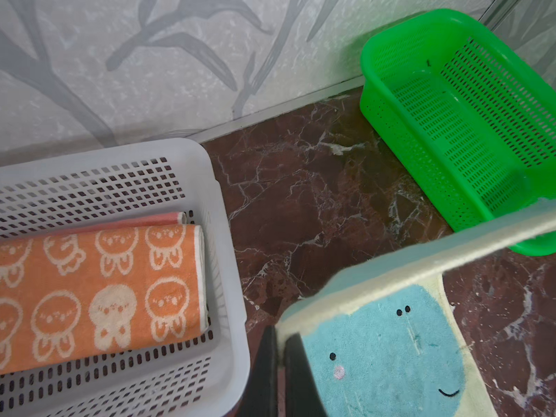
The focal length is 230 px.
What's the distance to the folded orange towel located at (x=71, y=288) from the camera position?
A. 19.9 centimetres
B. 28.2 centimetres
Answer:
B.
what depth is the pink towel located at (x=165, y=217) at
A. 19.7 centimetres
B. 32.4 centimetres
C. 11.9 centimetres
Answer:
B.
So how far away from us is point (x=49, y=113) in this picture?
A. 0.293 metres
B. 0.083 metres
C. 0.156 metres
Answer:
A.
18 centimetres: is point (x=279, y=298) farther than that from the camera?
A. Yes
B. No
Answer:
A.
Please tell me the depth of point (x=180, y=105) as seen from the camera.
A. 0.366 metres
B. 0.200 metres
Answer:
A.
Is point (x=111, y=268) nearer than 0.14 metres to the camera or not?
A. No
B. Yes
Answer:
A.
